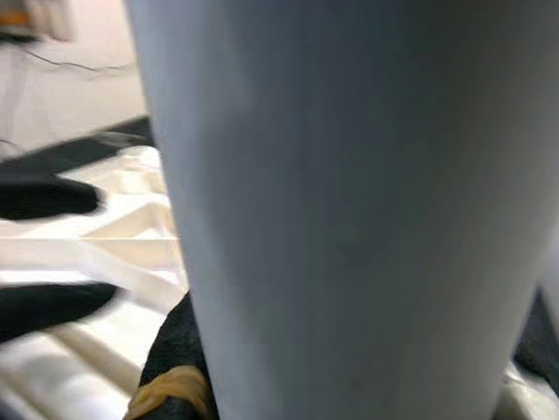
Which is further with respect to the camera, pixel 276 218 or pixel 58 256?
pixel 58 256

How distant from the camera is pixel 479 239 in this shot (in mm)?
47

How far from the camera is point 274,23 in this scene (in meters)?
0.038

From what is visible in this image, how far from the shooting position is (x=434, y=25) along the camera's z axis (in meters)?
0.036

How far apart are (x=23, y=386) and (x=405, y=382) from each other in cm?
22.1

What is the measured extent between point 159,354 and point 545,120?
7.0 cm

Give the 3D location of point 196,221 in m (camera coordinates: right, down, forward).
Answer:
(-0.012, 0.002, 0.055)

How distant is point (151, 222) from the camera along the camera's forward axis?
37.3 cm

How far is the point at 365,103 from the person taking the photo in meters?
0.039

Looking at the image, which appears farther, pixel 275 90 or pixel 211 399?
pixel 211 399

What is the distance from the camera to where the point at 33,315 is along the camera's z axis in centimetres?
13.7

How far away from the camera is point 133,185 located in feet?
1.411

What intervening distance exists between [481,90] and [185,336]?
6.3 centimetres

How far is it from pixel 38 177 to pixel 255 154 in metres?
0.191

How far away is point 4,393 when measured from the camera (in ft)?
0.643

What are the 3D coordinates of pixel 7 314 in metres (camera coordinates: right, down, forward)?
(-0.094, 0.036, 0.129)

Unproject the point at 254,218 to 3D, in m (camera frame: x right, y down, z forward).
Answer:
(-0.003, 0.001, 0.048)

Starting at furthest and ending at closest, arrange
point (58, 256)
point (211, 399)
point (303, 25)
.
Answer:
point (58, 256)
point (211, 399)
point (303, 25)

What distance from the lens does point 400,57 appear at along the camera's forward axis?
37 millimetres

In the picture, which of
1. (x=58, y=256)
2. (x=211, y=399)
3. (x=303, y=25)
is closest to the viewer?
(x=303, y=25)

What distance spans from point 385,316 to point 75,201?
19.2 centimetres

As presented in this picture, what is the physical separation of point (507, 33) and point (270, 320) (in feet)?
0.149

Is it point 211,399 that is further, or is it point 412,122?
point 211,399
